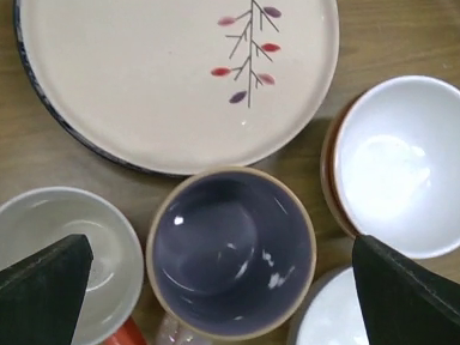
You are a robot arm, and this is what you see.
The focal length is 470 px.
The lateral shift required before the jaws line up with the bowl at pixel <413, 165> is 5 in to the right.
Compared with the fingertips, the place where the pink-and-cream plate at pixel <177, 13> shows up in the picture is higher.
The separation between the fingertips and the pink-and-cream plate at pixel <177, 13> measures 8 in.
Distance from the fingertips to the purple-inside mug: 8 in.
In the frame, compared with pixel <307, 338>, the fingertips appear higher.
